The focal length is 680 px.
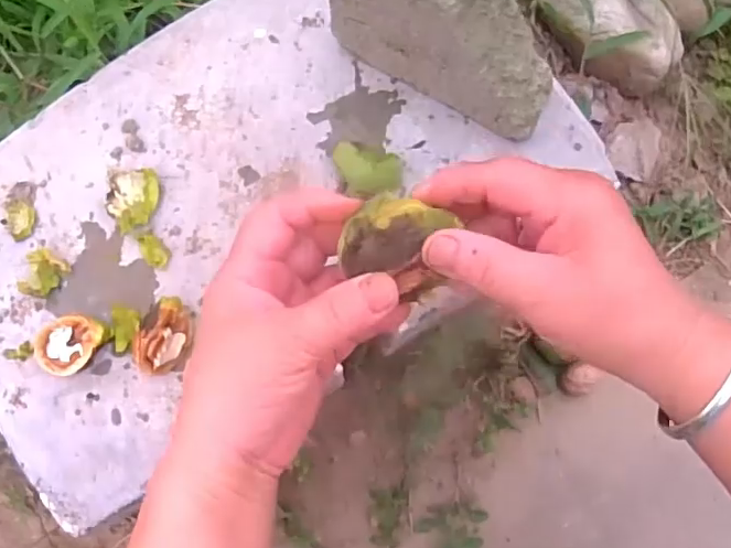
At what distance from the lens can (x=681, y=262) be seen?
642mm

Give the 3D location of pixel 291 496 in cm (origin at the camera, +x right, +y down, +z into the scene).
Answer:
(-6.4, 19.6, 57.2)

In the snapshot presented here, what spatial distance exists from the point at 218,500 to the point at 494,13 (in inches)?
11.13

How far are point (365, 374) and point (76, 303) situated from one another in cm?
27.9

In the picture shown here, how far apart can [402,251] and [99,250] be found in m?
0.218

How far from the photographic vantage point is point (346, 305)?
0.264m

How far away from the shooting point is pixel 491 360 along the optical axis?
58.9 cm

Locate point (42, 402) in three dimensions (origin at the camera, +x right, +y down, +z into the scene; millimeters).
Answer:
(-195, 74, 373)

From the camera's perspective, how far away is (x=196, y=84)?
0.417 m

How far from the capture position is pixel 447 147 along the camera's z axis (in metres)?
0.410

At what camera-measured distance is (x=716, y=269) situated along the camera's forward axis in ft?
2.111

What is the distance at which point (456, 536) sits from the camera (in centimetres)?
54.4

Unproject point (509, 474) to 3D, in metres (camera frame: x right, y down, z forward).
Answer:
(0.132, 0.175, 0.580)

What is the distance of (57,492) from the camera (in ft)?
1.192

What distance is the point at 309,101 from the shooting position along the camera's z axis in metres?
0.416
